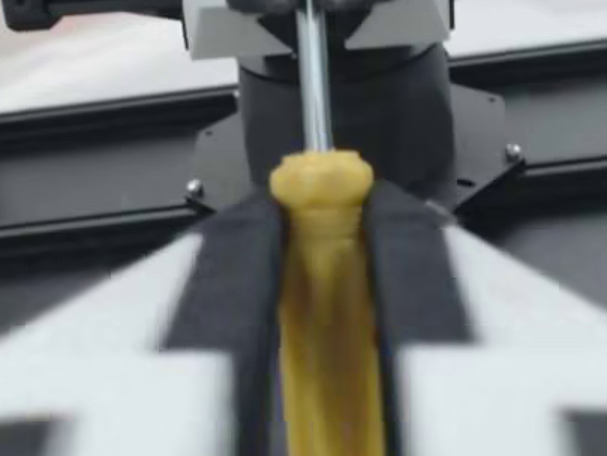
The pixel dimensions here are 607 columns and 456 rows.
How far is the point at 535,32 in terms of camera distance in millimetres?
749

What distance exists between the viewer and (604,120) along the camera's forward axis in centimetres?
64.3

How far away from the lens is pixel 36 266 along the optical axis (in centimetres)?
57.0

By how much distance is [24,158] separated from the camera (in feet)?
2.31

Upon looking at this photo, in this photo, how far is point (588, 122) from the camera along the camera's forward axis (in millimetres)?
643

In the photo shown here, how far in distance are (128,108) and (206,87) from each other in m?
0.06

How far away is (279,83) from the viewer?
0.51 m

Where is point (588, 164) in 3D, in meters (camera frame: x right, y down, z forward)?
(0.171, -0.038, 0.571)

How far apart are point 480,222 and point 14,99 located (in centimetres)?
41.0

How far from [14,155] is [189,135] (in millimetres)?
132

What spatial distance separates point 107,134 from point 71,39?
0.12 m

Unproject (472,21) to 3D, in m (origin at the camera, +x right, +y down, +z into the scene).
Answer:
(0.139, -0.169, 0.779)

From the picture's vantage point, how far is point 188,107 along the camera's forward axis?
72.4 centimetres

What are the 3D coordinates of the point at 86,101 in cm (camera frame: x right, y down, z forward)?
(-16.9, -9.9, 74.5)

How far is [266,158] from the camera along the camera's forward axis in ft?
1.78

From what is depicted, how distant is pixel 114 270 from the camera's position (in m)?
0.56
